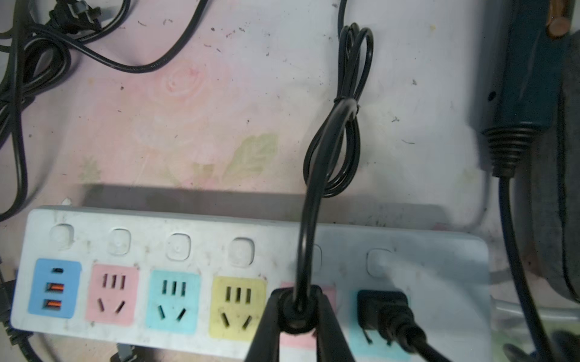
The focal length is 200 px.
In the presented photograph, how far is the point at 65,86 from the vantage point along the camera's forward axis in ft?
0.621

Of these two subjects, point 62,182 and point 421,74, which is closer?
point 421,74

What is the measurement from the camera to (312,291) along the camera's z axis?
8.5cm

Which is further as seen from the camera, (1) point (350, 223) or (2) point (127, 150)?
(2) point (127, 150)

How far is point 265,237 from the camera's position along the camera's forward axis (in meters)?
0.121

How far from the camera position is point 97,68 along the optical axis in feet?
0.616

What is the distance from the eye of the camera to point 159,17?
18.7 cm

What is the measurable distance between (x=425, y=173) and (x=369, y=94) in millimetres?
70

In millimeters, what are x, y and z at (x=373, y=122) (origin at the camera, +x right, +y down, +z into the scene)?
(63, -47, 157)

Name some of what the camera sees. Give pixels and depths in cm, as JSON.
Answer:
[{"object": "white power strip", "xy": [141, 232], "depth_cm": 13.2}, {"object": "black plug", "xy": [296, 305], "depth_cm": 7.9}]

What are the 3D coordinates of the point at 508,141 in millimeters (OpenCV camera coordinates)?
(138, -27, 130)

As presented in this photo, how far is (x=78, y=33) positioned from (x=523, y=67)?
349mm

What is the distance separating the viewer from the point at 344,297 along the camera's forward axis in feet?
0.379

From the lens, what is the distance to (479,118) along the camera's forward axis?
15.0 cm

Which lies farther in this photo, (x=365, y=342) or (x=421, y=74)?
(x=421, y=74)

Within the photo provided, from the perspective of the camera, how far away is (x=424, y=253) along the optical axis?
0.118 meters

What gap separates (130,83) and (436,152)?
0.262m

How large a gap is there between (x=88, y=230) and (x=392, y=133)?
0.735 ft
